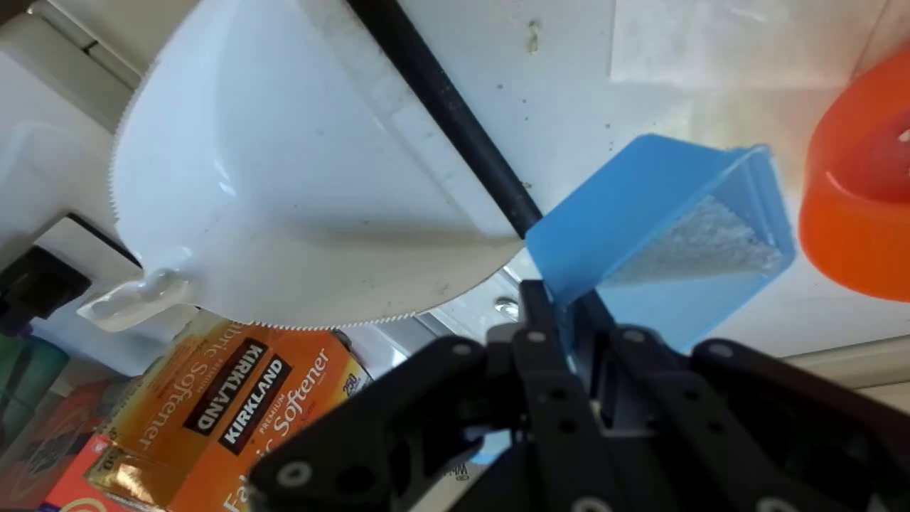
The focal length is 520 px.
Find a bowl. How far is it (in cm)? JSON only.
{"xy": [859, 242], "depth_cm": 24.6}
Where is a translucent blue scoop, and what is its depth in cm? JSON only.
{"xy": [603, 205], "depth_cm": 16.5}
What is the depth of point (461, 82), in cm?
26.3
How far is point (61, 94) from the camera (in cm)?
34.9
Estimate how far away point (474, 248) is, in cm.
33.3
